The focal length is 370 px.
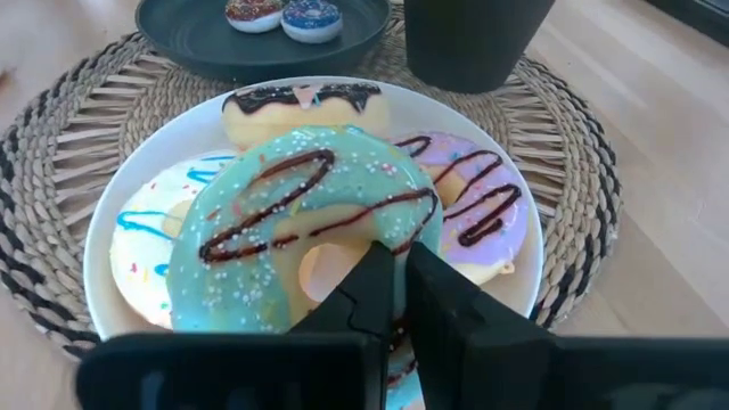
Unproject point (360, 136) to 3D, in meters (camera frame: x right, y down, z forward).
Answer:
(-0.001, -0.020, 0.112)

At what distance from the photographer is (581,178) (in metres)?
0.222

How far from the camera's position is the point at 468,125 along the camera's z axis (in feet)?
0.685

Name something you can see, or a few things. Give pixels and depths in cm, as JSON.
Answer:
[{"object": "green-iced donut", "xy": [303, 222], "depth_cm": 10.2}]

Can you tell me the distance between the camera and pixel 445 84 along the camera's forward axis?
0.897 ft

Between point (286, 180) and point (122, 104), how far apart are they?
21.4cm

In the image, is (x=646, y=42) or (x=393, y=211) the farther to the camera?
(x=646, y=42)

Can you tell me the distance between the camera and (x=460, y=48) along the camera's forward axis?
247 mm

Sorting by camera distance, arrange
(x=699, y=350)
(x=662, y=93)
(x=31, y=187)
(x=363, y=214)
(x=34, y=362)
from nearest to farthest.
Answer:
(x=699, y=350), (x=363, y=214), (x=34, y=362), (x=31, y=187), (x=662, y=93)

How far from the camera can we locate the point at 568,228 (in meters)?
0.195

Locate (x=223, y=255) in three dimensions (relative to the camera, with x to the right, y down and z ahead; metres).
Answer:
(-0.036, 0.014, 0.097)

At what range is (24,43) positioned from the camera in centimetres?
30.4

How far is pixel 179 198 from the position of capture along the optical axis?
152 mm

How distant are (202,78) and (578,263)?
0.271m

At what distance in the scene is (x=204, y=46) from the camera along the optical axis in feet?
0.940

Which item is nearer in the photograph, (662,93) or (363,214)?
(363,214)

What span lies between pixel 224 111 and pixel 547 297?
0.169 metres

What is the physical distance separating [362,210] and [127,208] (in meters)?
0.106
